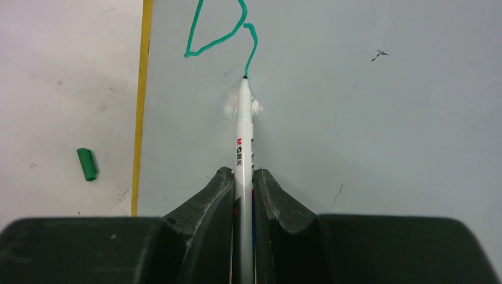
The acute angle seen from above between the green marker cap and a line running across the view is 62°.
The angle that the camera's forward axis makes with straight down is 24°.
